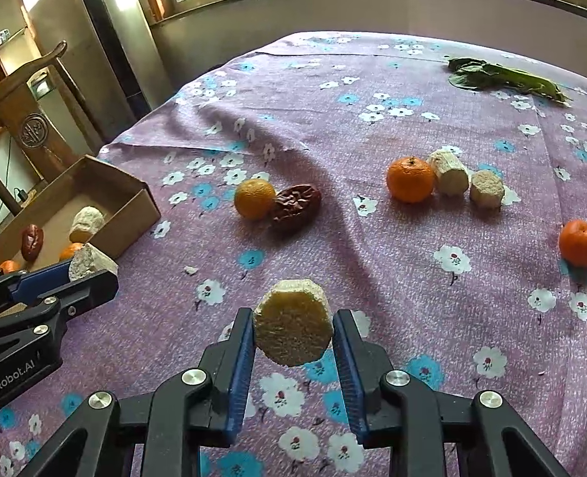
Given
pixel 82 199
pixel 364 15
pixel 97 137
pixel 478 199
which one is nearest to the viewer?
pixel 478 199

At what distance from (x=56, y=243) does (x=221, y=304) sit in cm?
24.6

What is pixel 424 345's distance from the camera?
0.497 feet

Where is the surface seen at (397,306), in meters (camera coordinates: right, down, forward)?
(0.057, 0.038, 0.164)

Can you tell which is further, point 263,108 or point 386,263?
point 263,108

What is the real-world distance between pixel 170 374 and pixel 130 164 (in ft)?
1.015

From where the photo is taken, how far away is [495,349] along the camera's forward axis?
0.141m

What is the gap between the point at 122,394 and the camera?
16.8 cm

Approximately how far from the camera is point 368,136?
29.6 cm

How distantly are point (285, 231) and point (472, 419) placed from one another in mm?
186

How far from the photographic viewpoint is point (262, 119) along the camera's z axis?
32.9 cm

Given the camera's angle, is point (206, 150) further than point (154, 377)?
Yes

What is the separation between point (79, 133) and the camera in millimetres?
1663

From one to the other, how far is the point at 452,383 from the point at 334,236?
0.125 meters

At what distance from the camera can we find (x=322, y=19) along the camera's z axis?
1.127 meters

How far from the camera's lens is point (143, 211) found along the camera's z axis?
0.864 feet

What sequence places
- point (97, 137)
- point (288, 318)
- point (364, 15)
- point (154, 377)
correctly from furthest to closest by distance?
point (97, 137) > point (364, 15) > point (154, 377) > point (288, 318)

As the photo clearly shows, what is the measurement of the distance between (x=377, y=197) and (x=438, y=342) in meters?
0.122

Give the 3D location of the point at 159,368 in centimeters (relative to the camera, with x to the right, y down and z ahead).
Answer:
(-8.6, 8.4, 17.7)

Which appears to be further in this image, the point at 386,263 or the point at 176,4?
the point at 176,4

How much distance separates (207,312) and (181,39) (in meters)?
2.000

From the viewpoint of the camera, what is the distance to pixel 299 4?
1.118m

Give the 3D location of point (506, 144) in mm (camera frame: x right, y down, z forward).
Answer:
(211, -92, 249)
